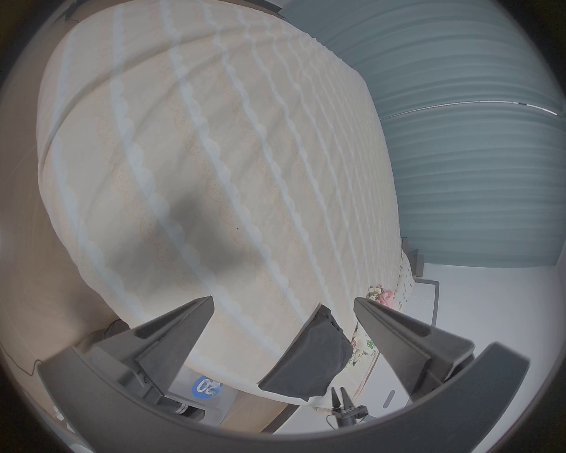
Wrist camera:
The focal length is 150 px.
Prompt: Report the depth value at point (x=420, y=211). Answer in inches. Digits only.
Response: 48.4

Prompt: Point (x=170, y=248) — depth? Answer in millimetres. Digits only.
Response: 123

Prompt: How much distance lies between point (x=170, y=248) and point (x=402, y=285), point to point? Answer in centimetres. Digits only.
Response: 153.2

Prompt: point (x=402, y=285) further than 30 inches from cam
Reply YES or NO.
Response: YES

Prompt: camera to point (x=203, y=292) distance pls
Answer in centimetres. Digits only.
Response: 14.3

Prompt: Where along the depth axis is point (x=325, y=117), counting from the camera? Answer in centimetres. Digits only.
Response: 30.5

